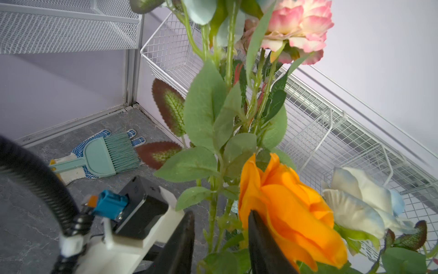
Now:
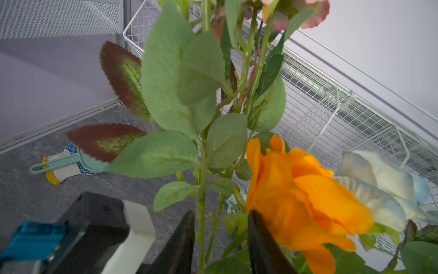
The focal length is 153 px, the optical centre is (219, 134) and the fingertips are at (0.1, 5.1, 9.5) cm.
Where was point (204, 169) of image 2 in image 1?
[220, 177]
